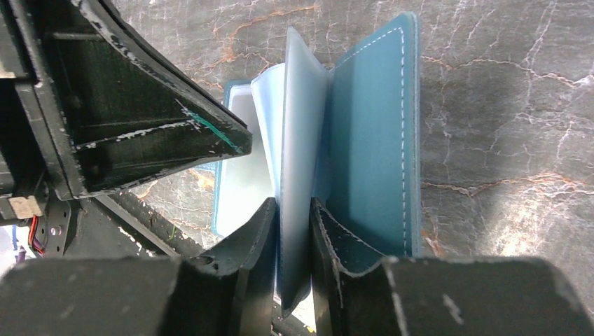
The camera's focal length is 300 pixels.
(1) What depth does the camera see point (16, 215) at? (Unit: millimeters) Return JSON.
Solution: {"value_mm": 101}
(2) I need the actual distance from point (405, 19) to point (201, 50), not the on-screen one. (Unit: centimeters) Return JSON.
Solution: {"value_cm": 17.6}
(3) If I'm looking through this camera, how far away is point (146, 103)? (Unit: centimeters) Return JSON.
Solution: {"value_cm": 12.7}
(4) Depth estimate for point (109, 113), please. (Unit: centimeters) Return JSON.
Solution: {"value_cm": 12.2}
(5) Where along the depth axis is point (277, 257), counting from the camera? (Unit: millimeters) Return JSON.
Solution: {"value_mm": 113}
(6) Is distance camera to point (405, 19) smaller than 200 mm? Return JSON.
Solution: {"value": true}
